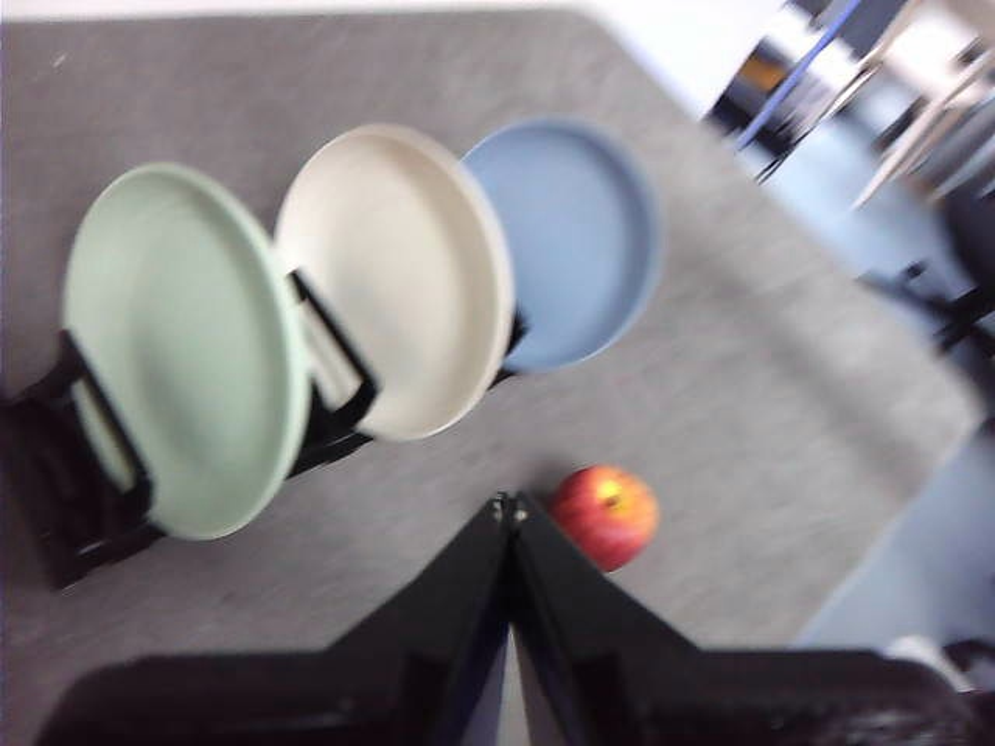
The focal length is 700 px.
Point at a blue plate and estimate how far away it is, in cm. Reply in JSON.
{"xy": [571, 198], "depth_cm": 53.6}
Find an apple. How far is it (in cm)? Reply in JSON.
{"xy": [602, 505], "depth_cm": 47.6}
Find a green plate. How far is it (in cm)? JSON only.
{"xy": [181, 310], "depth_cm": 39.8}
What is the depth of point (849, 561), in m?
0.62
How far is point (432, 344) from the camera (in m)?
0.44
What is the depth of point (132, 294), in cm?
41.6
